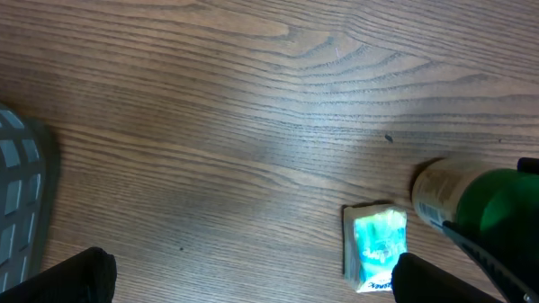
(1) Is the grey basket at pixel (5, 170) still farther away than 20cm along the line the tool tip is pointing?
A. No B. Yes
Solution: A. No
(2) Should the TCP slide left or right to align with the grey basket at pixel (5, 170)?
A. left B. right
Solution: A. left
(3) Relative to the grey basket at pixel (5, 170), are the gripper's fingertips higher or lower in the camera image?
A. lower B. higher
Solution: A. lower
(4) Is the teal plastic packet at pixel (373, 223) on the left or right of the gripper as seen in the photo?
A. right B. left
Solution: A. right
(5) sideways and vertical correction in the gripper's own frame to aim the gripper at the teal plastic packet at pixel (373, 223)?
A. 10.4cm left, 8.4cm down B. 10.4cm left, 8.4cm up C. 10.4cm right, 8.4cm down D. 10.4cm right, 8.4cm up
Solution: C. 10.4cm right, 8.4cm down
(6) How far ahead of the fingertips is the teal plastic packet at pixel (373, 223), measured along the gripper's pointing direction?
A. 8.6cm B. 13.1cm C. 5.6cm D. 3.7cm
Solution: B. 13.1cm
